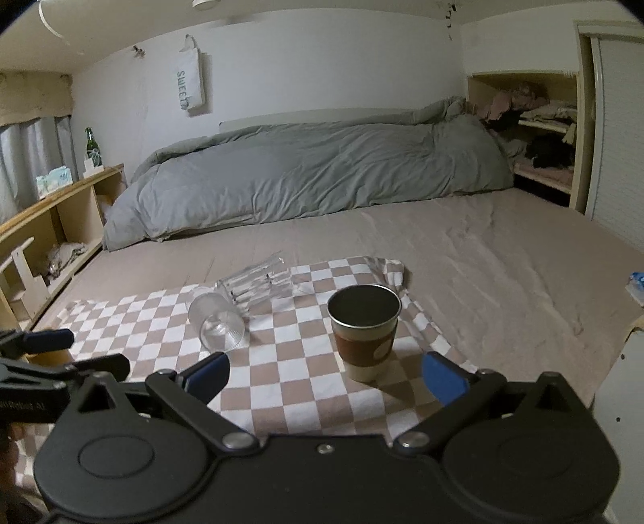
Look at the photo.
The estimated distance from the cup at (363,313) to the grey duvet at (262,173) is 0.94m.
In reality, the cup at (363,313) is 0.07m wide.
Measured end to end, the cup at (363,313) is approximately 0.11m.
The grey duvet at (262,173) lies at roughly 1.10m from the camera.
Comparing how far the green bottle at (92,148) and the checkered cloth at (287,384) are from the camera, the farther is the green bottle.
